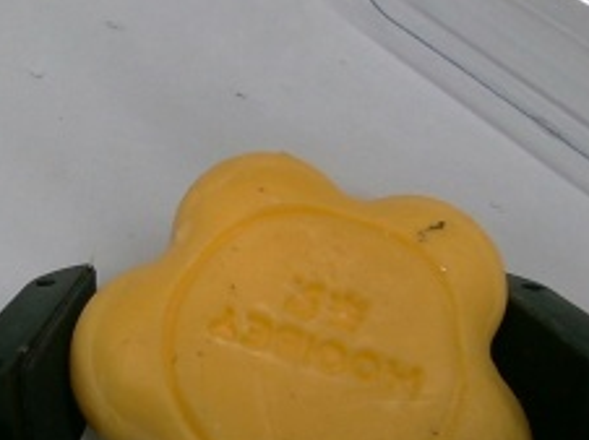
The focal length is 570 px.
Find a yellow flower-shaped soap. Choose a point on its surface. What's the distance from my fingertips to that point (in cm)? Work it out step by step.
Where the fingertips would meet: at (275, 316), depth ~ 11.2 cm
Yellow flower-shaped soap: at (306, 389), depth ~ 6.0 cm
Forward = object depth - fingertip depth = 6.0 - 11.2 = -5.2 cm
Right of the fingertips ~ -0.1 cm
Down from the fingertips ~ 0.5 cm
Distance = sqrt(forward**2 + right**2 + down**2) = sqrt((-5.2)**2 + (-0.1)**2 + 0.5**2) = 5.2 cm
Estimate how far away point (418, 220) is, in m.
0.069
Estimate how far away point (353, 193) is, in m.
0.119
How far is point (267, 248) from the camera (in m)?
0.066
